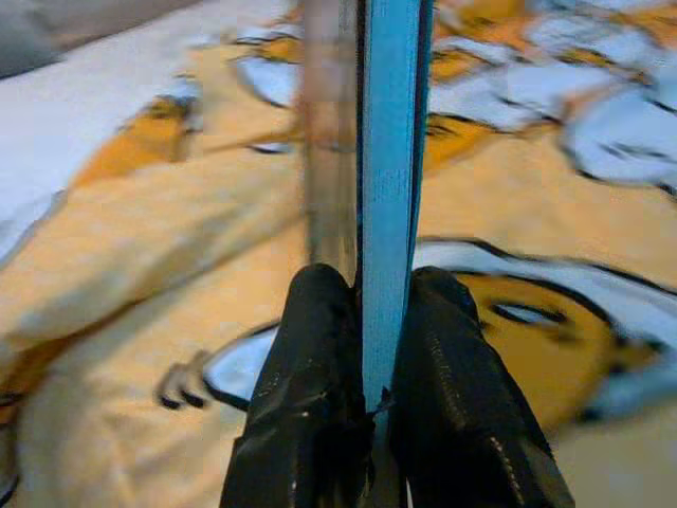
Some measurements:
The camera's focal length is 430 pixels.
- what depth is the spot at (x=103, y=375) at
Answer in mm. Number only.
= 289
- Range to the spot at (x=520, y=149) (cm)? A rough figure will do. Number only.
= 35
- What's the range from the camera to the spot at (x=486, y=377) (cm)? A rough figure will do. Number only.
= 6
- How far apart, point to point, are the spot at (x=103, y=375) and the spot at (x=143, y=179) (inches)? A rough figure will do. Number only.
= 6
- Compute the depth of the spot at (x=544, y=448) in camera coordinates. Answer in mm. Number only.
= 57
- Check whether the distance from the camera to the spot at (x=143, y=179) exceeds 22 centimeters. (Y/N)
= Y.
